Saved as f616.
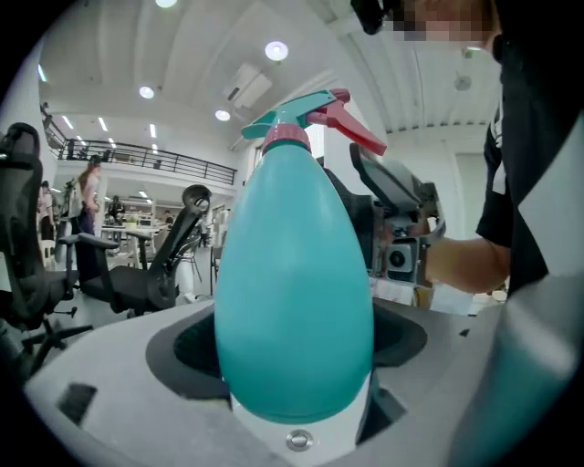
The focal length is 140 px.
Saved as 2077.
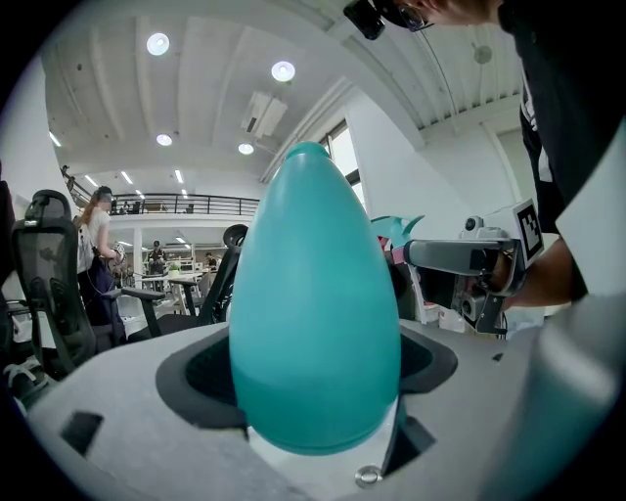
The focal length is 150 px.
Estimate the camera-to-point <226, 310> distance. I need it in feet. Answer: I'd say 2.3 feet.
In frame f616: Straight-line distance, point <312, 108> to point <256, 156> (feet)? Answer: The distance is about 17.9 feet.
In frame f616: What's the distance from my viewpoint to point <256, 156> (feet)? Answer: About 15.2 feet.
